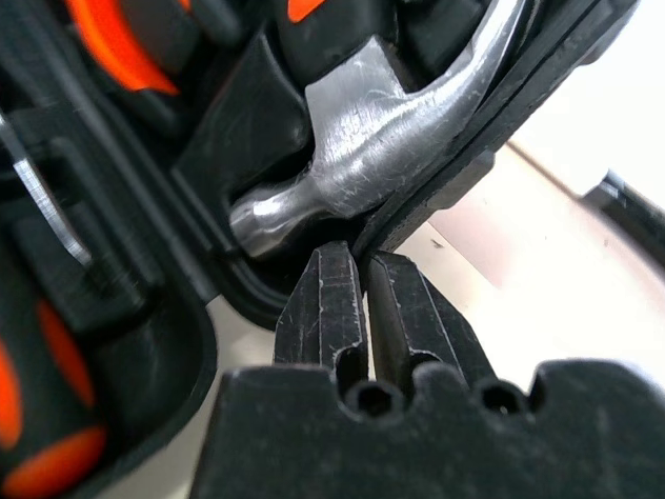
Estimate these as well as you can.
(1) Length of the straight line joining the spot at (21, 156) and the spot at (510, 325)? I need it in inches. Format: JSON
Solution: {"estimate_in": 7.8}
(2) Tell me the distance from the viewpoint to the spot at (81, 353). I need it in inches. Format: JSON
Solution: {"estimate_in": 4.7}
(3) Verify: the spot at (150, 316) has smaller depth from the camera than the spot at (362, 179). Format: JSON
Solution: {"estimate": false}
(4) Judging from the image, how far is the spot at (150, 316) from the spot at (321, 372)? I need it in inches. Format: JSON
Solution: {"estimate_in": 3.5}
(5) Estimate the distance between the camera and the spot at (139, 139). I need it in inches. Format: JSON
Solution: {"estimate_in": 5.9}
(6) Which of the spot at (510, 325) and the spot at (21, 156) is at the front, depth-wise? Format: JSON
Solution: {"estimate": "spot at (21, 156)"}
